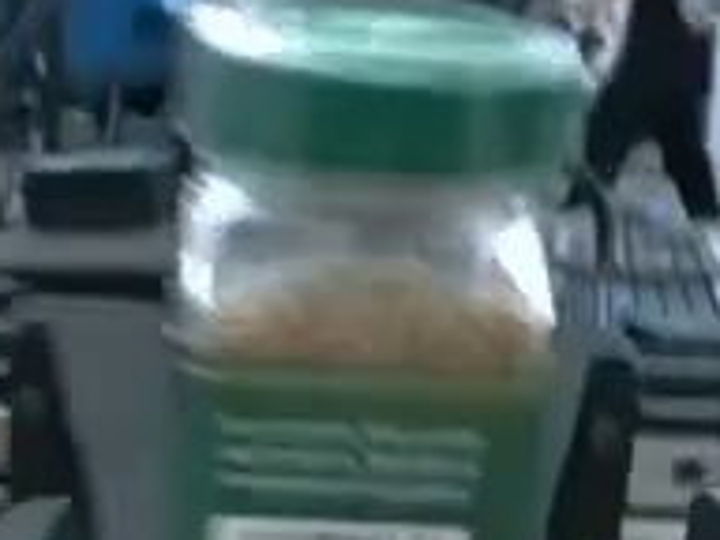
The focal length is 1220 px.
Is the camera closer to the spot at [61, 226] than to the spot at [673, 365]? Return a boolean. False
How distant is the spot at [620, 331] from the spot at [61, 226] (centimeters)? It comes to 79.5 centimeters.
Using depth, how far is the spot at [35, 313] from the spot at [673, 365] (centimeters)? They're about 12.1 centimeters apart.
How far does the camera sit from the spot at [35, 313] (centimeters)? 21.7 centimeters.
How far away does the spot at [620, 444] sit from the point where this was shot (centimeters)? Depth: 22.5 centimeters.
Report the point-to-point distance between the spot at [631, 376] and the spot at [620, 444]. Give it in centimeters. roughly 1.3 centimeters
